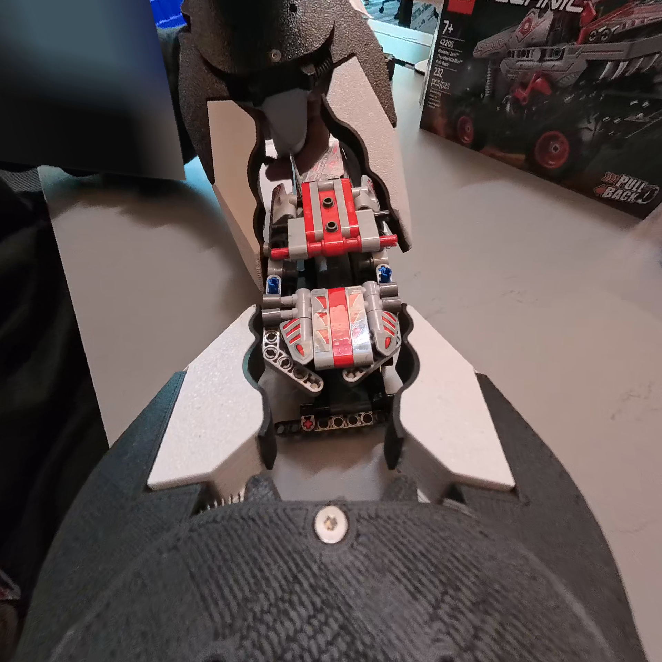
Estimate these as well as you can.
Compare the depth of point (x=523, y=296) and point (x=578, y=189). Which is farther?

point (x=578, y=189)

Could you tell me how far apart point (x=613, y=235) and point (x=523, y=296) really are in inches? Leave out the unit.

4.7

Which one is closer up, point (x=577, y=300) or point (x=464, y=609)?

point (x=464, y=609)

